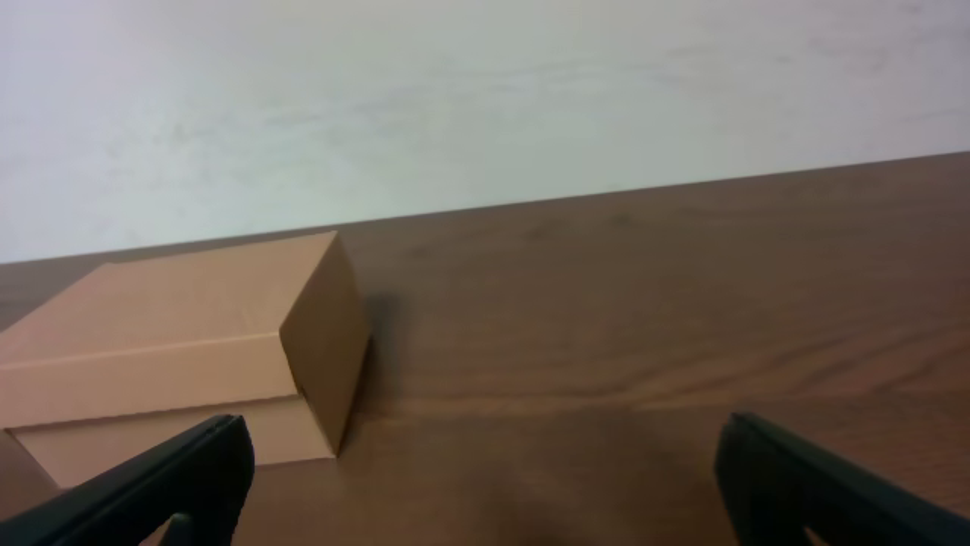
How far would the fingers have to move in a straight line to touch the container at (181, 357) in cm? Don't use digits.
twenty-three centimetres
